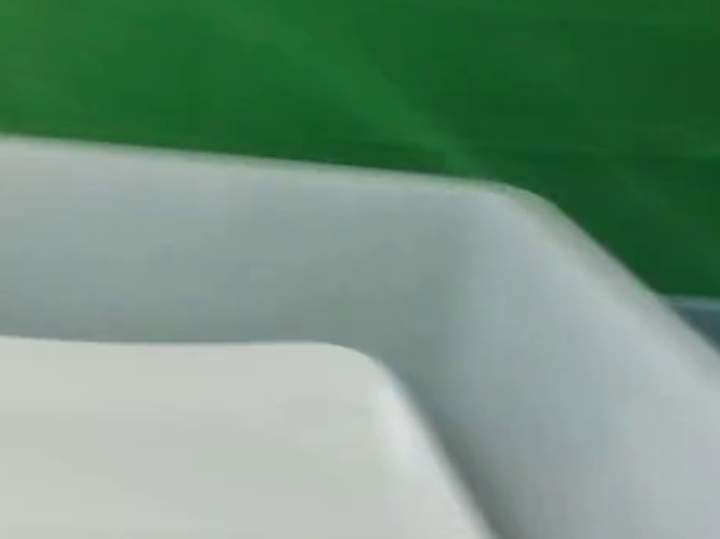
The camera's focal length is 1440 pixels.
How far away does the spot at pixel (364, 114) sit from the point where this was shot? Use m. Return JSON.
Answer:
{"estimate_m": 0.627}
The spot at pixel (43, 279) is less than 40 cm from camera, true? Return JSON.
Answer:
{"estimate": false}
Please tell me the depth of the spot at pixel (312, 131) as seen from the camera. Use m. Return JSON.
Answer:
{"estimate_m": 0.624}
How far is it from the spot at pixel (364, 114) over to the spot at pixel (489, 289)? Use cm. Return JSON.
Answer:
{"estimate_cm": 10.4}
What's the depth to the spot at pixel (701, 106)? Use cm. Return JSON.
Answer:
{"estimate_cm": 65.8}
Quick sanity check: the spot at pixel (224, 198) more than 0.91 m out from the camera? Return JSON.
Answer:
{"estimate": false}
